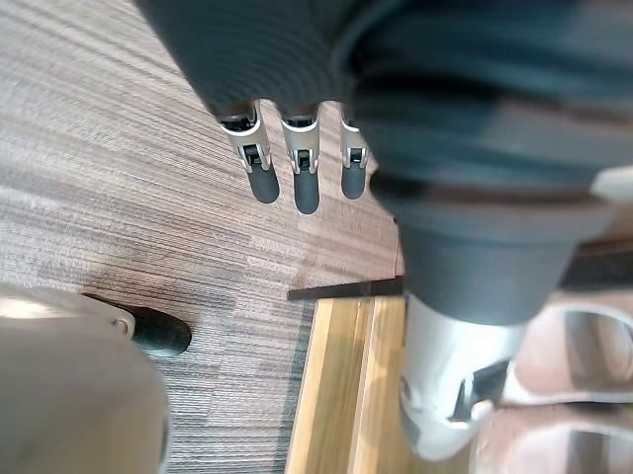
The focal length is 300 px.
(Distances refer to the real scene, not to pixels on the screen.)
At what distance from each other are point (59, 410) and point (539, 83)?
0.584ft

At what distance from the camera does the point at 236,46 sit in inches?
2.45

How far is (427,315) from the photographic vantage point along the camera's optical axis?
6.2cm

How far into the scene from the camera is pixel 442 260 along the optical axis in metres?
0.06

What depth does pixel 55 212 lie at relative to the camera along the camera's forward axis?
462 mm

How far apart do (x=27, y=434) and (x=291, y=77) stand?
0.15m

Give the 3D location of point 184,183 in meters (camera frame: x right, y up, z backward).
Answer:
(-0.262, 0.117, -0.556)

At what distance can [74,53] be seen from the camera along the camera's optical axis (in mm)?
500

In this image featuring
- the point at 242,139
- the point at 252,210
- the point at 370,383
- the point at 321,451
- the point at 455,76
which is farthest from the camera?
the point at 252,210

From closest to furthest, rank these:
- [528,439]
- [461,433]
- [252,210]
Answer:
[461,433] → [528,439] → [252,210]

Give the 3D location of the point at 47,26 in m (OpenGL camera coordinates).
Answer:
(-0.464, 0.368, -0.486)

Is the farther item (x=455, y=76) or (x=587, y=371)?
(x=587, y=371)

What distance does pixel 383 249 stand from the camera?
2.499 feet

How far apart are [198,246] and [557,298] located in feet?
1.73

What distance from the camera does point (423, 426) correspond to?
0.09 m

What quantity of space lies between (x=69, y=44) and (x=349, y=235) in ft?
2.06

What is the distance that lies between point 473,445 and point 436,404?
0.610 feet

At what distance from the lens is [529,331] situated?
0.679 feet

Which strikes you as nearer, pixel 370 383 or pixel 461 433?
pixel 461 433

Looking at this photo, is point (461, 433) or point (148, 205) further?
point (148, 205)

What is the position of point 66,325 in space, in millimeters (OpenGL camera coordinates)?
(-144, -45, -165)

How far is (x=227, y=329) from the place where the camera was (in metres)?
0.56

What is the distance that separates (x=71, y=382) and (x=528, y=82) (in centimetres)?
18.5
